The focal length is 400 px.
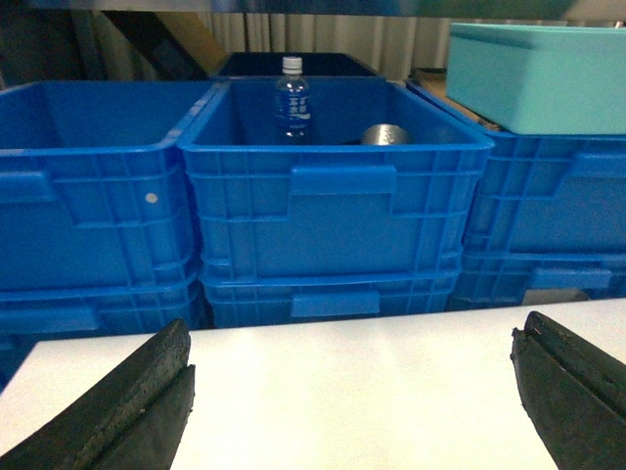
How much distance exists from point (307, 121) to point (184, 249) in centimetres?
35.6

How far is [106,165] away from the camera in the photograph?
356 mm

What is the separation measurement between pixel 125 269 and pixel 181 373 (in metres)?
0.364

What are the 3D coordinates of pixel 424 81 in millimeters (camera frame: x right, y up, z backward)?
(188, 297, -726)

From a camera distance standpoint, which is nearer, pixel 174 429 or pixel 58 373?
pixel 174 429

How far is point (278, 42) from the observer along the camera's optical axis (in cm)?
174.0

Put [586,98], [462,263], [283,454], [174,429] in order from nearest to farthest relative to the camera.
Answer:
[174,429] → [283,454] → [586,98] → [462,263]

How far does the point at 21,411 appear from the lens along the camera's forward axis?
362 mm

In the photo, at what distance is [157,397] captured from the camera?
0.082 metres

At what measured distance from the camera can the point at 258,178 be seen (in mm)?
384

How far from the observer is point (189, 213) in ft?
1.413

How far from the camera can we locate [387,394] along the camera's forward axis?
38.3 cm

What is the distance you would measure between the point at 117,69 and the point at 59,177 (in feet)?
2.763

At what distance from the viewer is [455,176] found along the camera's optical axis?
40.6 centimetres

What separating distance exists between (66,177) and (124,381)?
0.353 metres

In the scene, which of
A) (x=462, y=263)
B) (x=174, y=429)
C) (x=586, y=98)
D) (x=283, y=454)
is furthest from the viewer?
(x=462, y=263)

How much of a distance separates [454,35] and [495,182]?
242 millimetres

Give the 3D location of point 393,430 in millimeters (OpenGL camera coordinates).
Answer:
(63, -166, -350)

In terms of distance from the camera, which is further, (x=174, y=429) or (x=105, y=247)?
(x=105, y=247)

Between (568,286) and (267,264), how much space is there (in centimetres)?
39.9

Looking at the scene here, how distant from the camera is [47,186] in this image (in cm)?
35.1

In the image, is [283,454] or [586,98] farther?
[586,98]

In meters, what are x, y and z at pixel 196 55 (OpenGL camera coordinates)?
(-0.368, 0.549, -1.150)
